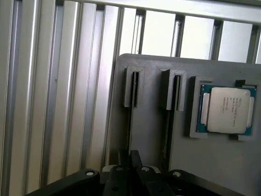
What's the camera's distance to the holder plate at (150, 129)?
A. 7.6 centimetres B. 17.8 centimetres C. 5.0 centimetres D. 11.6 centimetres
B
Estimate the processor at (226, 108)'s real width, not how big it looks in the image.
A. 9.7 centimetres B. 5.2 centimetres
B
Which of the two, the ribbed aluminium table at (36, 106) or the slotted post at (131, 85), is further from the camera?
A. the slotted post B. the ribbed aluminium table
B
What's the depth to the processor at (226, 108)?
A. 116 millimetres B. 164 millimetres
B
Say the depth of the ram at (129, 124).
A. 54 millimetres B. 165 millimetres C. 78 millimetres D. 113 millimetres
B
